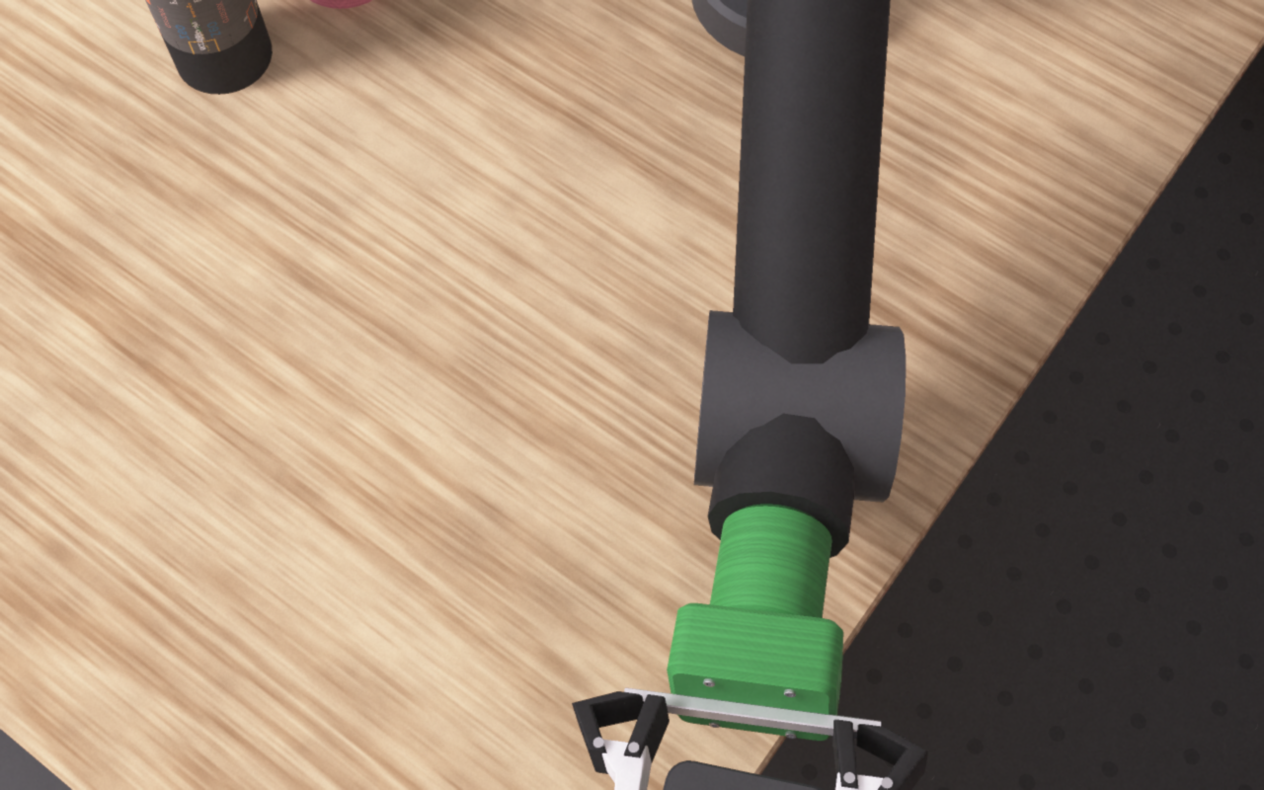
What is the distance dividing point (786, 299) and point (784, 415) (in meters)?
0.053

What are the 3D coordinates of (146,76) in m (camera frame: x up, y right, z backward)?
(0.196, -0.298, -0.918)

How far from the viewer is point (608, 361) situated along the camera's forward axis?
83.8 cm

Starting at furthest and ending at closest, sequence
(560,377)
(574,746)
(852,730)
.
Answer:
(560,377), (574,746), (852,730)

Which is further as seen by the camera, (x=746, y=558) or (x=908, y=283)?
(x=908, y=283)

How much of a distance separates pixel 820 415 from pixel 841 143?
124 mm

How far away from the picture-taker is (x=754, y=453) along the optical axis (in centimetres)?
68.1

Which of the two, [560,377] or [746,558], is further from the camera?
[560,377]

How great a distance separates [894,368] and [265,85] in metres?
0.449

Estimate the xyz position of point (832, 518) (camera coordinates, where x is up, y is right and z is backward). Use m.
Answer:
(-0.056, 0.091, -0.675)

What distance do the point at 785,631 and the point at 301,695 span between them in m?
0.272

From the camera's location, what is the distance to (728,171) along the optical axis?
890mm

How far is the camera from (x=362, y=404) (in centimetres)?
82.7

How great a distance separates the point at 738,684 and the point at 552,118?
1.355 feet

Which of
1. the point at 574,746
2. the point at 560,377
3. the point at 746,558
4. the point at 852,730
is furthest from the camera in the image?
the point at 560,377

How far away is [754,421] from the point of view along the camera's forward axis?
0.689m

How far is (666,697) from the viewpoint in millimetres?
644

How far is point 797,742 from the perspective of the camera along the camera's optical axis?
1.368m

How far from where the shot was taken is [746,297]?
0.703 meters

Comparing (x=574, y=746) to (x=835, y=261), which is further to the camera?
(x=574, y=746)

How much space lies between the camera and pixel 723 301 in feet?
2.802

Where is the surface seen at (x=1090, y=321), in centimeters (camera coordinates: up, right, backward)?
(7.6, 47.5, -154.7)

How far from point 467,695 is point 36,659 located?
22.4 centimetres
